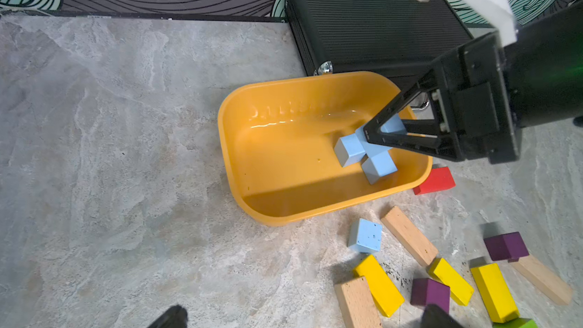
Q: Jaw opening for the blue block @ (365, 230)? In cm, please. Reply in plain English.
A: About 3.6 centimetres across.
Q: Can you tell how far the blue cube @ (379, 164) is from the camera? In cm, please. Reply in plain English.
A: The blue cube @ (379, 164) sits about 31.1 centimetres away.
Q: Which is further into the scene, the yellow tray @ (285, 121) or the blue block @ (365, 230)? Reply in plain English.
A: The yellow tray is deeper.
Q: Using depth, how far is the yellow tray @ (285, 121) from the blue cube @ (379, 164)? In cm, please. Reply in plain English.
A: Just about 14.3 centimetres.
